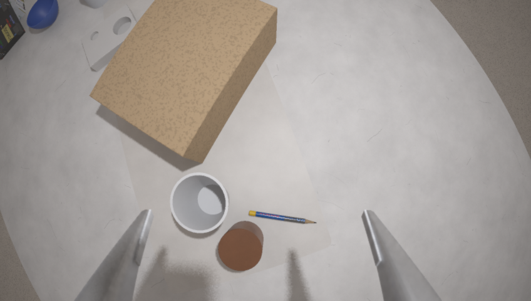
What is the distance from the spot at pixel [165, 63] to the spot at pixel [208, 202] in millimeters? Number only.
195
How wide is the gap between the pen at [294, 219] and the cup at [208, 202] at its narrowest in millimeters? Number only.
29
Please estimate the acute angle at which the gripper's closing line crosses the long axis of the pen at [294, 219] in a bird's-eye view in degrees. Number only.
9
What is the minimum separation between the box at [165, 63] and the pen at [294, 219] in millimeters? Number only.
94
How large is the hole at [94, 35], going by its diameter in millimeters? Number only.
19
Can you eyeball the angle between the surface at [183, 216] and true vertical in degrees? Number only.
8
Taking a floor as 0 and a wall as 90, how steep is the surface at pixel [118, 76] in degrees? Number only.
0
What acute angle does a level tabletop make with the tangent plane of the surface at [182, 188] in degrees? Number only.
82
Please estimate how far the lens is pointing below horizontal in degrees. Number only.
83
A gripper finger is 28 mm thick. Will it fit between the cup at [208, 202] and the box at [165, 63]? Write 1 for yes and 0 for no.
0
